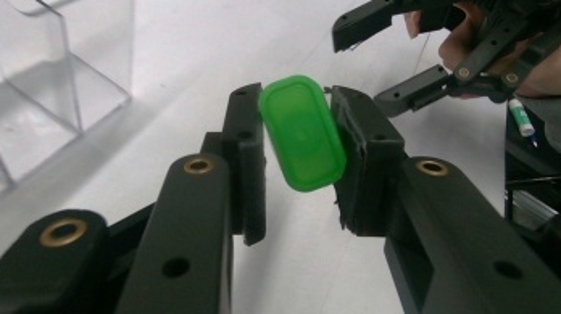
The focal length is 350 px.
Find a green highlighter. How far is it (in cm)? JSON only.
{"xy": [292, 103], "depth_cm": 9.5}
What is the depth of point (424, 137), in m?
0.299
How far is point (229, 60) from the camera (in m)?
0.272
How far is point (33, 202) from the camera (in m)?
0.169
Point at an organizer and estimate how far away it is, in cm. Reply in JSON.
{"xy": [31, 13], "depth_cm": 12.5}
